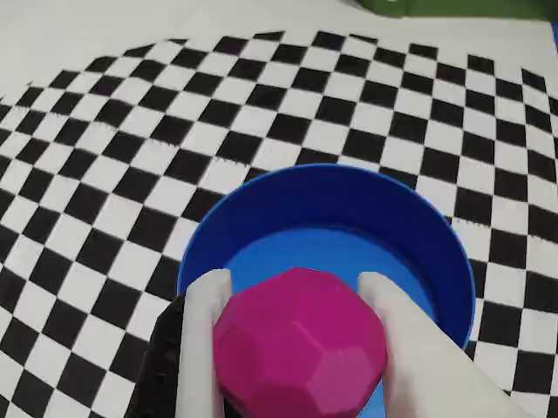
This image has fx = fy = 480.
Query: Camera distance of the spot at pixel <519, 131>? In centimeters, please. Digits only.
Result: 25.6
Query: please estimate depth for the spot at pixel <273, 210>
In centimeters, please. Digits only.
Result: 19.8
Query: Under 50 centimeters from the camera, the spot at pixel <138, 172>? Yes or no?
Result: yes
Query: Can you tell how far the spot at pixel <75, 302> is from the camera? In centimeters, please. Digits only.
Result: 18.5
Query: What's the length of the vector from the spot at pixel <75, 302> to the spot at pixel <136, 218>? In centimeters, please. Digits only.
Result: 5.1
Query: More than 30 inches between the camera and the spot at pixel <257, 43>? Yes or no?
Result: no
